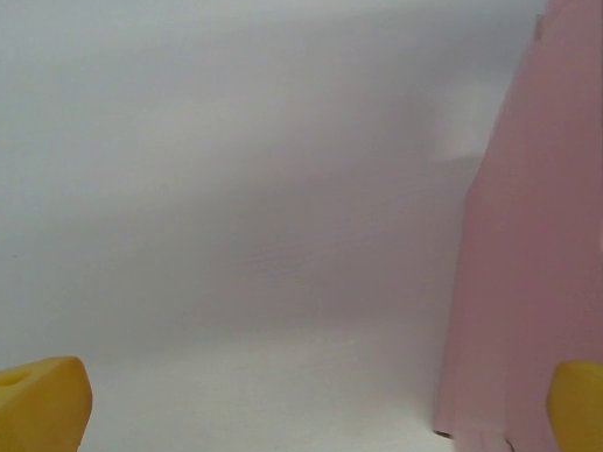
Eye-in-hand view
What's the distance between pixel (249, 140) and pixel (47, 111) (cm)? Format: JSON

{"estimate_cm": 13.8}

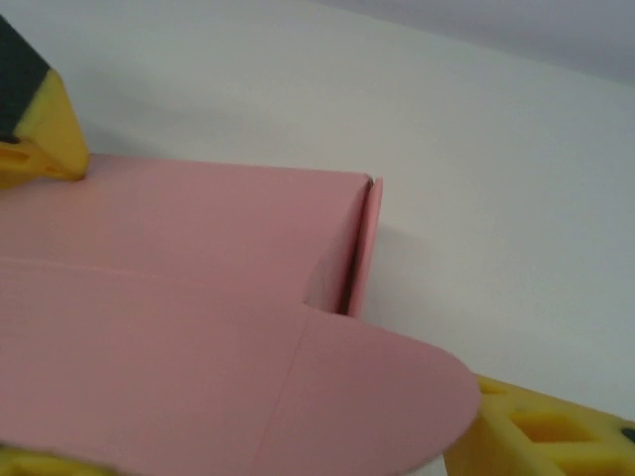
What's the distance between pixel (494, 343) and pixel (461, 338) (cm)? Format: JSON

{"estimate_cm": 1.6}

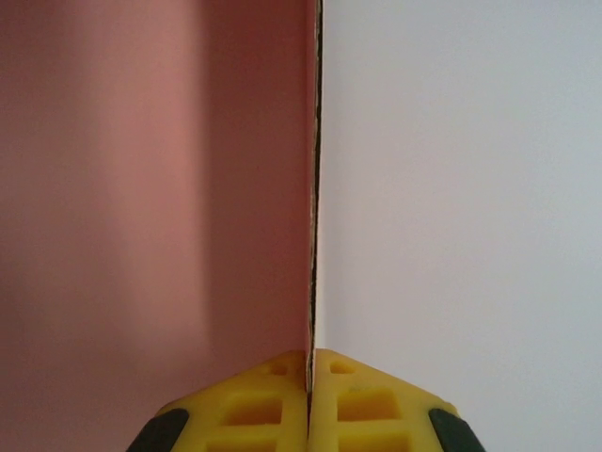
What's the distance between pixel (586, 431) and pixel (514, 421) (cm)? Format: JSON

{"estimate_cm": 9.0}

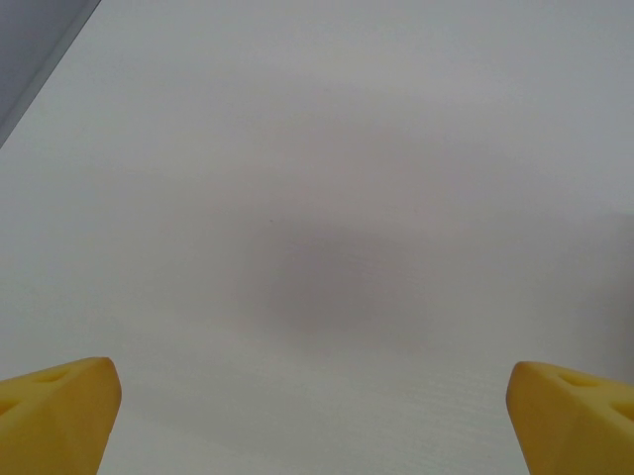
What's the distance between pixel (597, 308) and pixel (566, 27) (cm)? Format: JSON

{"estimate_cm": 22.5}

